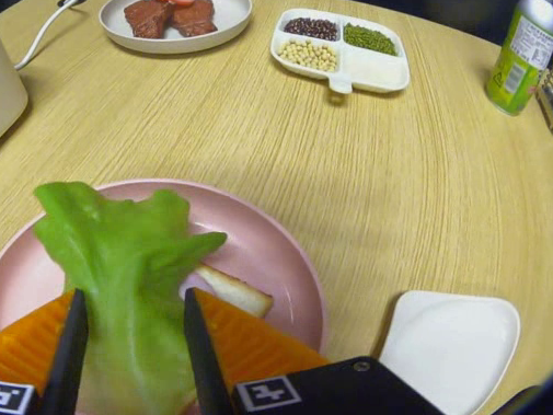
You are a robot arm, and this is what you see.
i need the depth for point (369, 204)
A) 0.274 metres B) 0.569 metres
A) 0.274 metres
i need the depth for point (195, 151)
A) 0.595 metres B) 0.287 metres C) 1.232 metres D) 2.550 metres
B) 0.287 metres
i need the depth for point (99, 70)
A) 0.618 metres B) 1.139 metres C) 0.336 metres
C) 0.336 metres
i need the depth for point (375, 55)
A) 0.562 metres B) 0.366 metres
B) 0.366 metres
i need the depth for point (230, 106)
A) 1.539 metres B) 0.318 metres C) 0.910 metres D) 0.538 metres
B) 0.318 metres
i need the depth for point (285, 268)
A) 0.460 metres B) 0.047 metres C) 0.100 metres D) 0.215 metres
D) 0.215 metres
